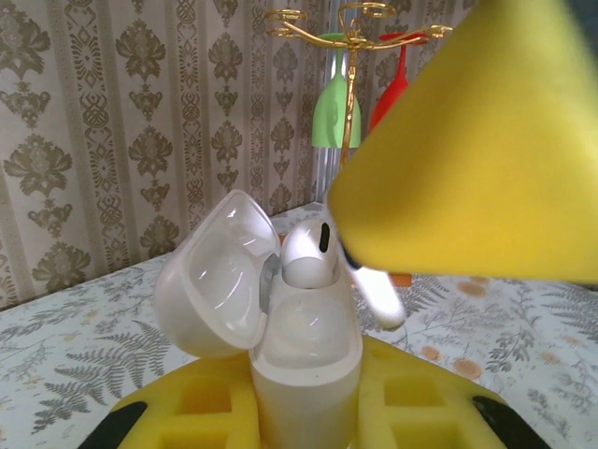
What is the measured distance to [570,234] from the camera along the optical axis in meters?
0.035

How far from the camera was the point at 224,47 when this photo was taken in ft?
1.882

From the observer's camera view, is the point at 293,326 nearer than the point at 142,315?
Yes

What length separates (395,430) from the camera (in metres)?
0.056

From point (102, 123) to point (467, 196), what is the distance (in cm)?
52.6

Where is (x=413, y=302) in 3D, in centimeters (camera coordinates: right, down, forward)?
(15.1, 10.5, 49.2)

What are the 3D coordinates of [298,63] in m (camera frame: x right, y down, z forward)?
(-0.007, -0.316, 0.709)

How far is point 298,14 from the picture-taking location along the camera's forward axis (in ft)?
1.271

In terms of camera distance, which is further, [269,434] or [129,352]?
[129,352]

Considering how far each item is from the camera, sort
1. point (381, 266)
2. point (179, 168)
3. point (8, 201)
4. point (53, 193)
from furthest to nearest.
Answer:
point (179, 168) → point (53, 193) → point (8, 201) → point (381, 266)

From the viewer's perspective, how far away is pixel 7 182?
40.8 cm

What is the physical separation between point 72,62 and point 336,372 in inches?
19.86

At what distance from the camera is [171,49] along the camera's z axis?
510 mm

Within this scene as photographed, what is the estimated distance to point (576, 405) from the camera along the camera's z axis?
34.7 cm

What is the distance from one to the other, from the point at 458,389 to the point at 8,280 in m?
0.534

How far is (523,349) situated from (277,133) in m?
0.539

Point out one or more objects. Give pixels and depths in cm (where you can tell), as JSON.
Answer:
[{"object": "seated earbud", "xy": [308, 251], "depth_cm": 9.2}, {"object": "held earbud", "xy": [374, 295]}]

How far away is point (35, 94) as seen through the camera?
0.406 meters
